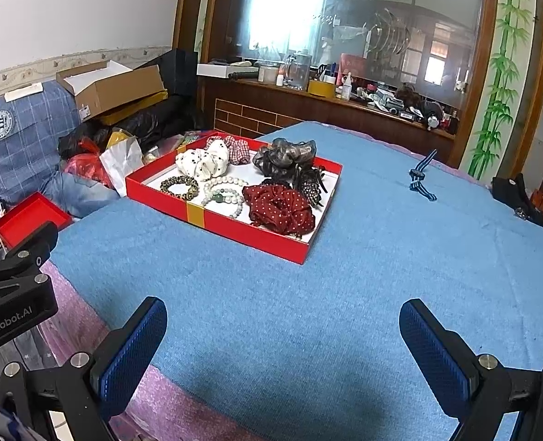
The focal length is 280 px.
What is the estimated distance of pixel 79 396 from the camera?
0.049 meters

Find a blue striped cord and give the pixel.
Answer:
(417, 179)

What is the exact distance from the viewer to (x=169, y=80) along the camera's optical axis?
1253 millimetres

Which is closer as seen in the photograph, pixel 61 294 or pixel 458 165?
pixel 61 294

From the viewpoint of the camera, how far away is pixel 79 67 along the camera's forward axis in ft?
3.413

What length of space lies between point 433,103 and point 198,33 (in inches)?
50.75

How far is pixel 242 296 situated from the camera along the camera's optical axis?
0.866 feet

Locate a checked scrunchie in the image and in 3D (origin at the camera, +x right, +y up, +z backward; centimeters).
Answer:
(238, 146), at (-6.0, 13.3, -49.6)

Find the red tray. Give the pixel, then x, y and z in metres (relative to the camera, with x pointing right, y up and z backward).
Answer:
(215, 217), at (-0.065, 0.003, -0.321)

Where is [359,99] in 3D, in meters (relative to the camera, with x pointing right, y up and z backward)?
(0.342, 0.475, -0.995)

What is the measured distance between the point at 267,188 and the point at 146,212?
0.166m

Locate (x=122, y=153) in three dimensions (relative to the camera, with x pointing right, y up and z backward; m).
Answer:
(-0.515, 0.229, -0.856)

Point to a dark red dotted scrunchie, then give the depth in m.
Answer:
(279, 208), 0.354 m

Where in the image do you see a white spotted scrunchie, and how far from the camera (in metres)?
[202, 163], 0.410 metres

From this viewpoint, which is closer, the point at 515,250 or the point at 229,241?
the point at 229,241

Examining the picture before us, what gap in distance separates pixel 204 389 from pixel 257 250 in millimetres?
174

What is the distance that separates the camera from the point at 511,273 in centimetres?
33.8

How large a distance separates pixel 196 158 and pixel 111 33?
1430 mm

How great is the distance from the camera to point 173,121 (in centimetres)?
117.4

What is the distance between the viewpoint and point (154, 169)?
0.412m

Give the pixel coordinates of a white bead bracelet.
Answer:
(224, 195)

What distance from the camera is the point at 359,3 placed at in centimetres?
90.1

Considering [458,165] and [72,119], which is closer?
[458,165]
